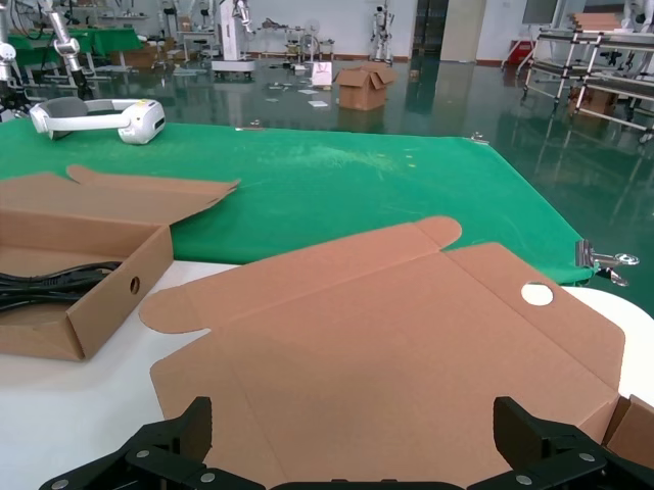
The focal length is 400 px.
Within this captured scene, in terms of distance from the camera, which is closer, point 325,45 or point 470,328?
point 470,328

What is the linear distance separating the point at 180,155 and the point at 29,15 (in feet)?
15.538

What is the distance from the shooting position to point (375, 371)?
28.8cm

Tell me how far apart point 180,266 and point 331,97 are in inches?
152.10

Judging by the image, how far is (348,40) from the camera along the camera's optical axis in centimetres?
563.0

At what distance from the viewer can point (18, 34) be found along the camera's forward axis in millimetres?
3753

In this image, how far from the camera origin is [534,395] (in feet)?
0.896

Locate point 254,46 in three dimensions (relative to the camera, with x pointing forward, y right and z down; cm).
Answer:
(573.5, -106.7, -289.0)

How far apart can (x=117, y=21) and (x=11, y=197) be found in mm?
5968

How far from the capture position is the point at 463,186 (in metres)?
0.687

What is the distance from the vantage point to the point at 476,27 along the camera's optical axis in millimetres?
5439

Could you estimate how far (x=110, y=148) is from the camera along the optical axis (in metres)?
0.795

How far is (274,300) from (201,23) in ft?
20.546

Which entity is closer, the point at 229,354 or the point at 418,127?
the point at 229,354

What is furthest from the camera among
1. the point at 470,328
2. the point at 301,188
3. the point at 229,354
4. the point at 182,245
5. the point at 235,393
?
the point at 301,188

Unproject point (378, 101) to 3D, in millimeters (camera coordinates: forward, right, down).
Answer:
(3644, 453, -1325)

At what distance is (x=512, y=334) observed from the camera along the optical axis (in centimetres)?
32.0

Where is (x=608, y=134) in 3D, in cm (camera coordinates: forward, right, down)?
(340.2, 240.3, -96.8)

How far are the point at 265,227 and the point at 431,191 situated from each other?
0.291 m

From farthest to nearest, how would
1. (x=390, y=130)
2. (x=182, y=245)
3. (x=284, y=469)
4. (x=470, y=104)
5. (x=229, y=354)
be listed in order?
(x=470, y=104) > (x=390, y=130) > (x=182, y=245) > (x=229, y=354) > (x=284, y=469)

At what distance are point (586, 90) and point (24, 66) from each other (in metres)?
5.688

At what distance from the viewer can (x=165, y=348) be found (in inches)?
14.44
